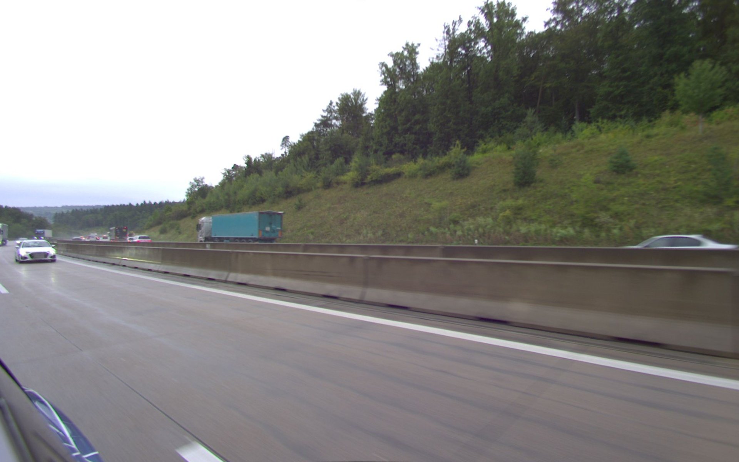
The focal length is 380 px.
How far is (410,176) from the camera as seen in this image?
4823cm

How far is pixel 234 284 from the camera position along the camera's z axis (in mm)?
12066

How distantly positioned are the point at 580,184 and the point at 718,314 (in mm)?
29987

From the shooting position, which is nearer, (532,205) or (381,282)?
(381,282)

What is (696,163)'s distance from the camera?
27380mm

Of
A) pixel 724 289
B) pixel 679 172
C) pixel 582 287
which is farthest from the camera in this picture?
pixel 679 172

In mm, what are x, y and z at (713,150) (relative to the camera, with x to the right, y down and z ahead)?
(24264, -5360, 26633)

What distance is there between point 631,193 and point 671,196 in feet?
7.61

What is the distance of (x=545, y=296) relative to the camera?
5993 mm

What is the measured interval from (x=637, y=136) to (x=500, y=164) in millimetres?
11968

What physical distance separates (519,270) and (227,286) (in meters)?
8.98

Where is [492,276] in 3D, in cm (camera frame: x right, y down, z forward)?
(221, 78, 658)

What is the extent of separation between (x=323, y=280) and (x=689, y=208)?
85.4 feet

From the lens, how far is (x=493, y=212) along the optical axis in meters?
33.5

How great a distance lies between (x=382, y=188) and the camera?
5009cm

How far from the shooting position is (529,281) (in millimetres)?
6195

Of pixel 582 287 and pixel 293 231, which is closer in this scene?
pixel 582 287

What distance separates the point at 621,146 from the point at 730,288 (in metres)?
35.5

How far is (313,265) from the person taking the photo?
970cm

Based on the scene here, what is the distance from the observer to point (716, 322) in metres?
4.64

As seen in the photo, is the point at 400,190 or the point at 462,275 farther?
the point at 400,190

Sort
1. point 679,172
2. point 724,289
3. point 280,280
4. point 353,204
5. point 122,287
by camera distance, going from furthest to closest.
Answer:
point 353,204, point 679,172, point 122,287, point 280,280, point 724,289

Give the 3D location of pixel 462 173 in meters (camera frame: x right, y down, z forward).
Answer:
(10.62, -5.91, 41.33)
